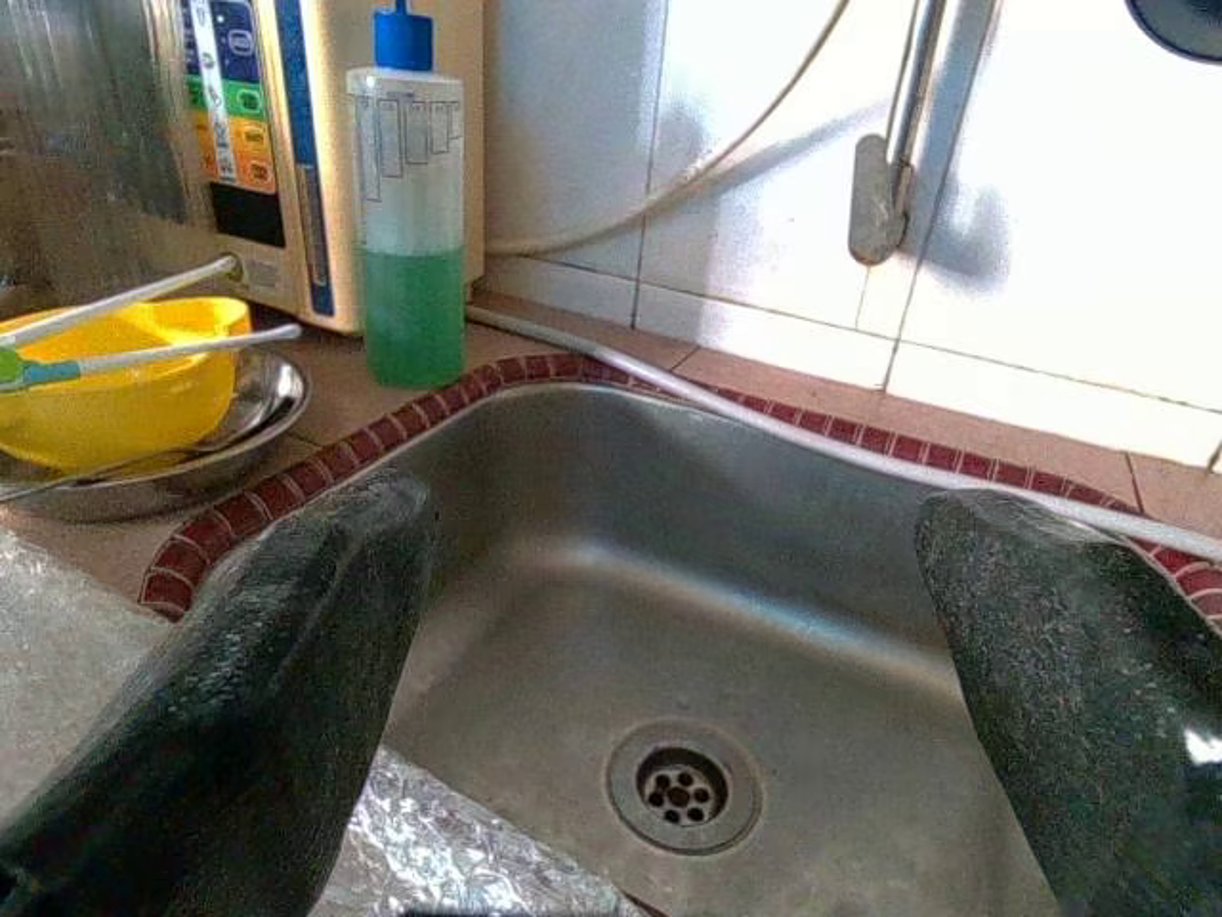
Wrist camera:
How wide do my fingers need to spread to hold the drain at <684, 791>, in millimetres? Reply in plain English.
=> About 84 millimetres.
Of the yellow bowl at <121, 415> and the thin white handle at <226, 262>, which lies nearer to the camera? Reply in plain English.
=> Pretty sure it's the yellow bowl.
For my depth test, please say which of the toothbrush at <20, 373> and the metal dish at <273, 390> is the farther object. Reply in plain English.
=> Farther: the metal dish
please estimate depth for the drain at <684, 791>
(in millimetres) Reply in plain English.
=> Estimated at 436 millimetres.
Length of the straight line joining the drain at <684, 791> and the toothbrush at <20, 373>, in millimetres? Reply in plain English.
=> Best guess: 381 millimetres.
